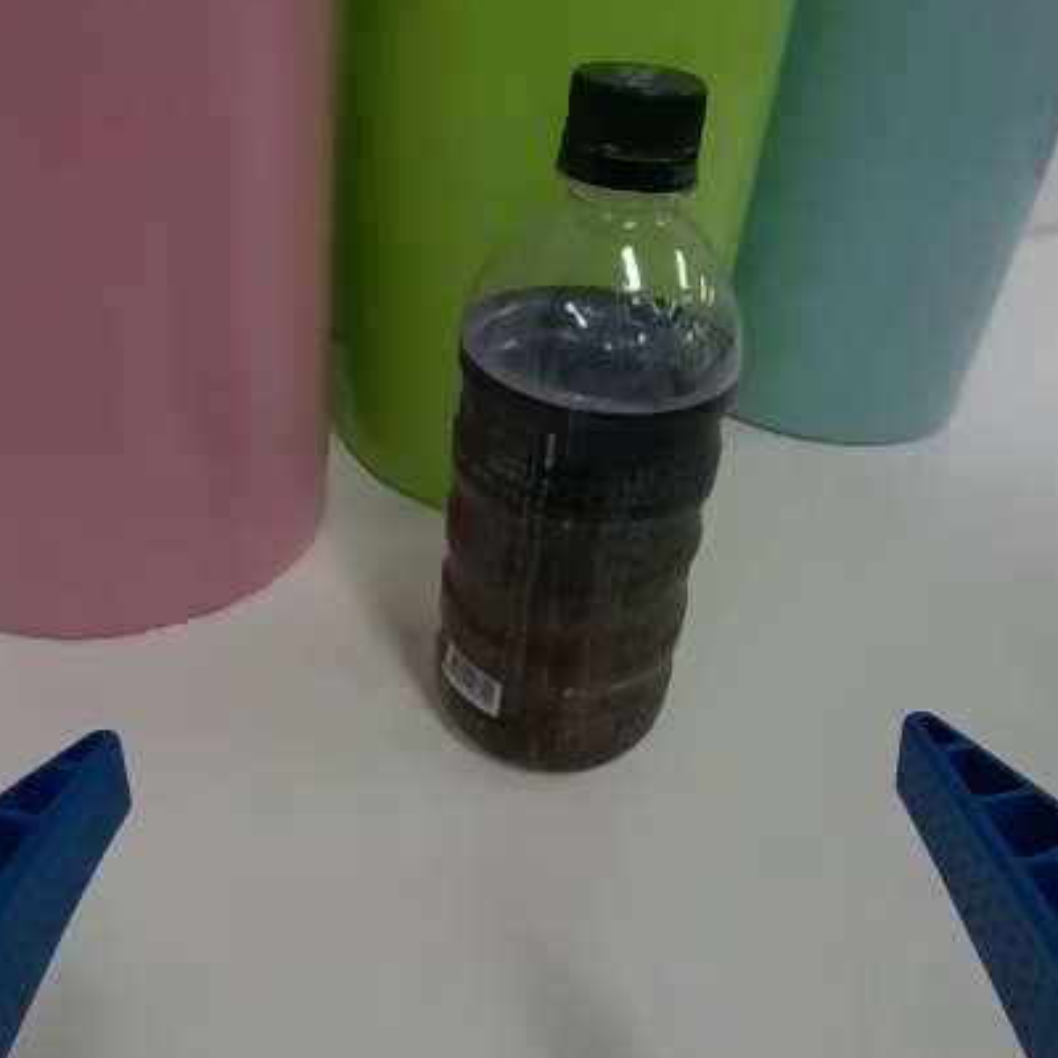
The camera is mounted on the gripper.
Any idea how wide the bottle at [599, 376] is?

62 mm.

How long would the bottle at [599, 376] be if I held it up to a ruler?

182 mm.

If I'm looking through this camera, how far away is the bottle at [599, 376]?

227 mm.

